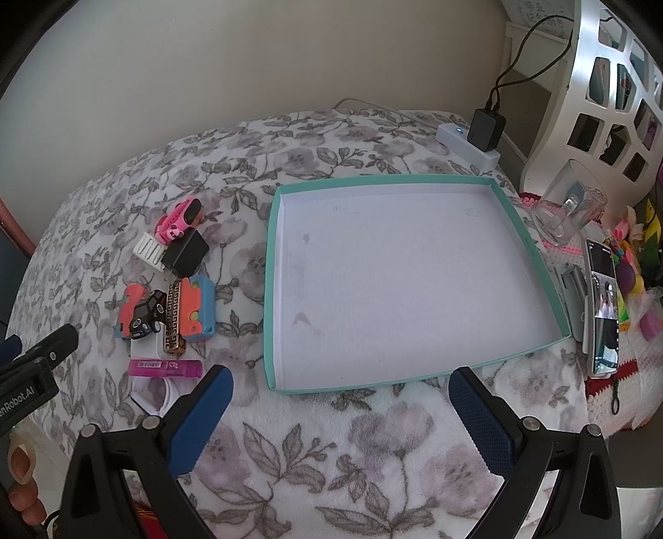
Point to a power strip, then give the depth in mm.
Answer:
(466, 147), 349 mm

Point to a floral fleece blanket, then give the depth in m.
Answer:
[355, 450], 0.170 m

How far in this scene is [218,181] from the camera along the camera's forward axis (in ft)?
1.224

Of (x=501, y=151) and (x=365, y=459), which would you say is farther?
(x=501, y=151)

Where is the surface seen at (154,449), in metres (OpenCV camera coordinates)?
(-0.050, 0.048, 0.047)

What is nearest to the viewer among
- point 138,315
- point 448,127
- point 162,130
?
point 138,315

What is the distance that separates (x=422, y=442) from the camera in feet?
0.549

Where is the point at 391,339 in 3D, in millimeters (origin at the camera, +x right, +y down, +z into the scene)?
(53, 60, 217)

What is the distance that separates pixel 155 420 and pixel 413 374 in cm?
19.3

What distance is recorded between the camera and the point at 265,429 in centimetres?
18.3

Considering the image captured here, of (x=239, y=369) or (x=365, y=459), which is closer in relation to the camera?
(x=365, y=459)

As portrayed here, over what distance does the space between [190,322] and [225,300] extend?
0.045m

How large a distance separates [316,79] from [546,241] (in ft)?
1.717

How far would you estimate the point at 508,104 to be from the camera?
15.58 inches

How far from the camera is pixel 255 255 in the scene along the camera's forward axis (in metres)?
0.283

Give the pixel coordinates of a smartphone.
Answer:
(604, 306)

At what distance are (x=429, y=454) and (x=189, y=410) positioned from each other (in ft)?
0.615

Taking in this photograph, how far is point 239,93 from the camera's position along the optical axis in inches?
18.18

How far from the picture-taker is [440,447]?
163 mm

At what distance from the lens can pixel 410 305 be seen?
23.3 centimetres
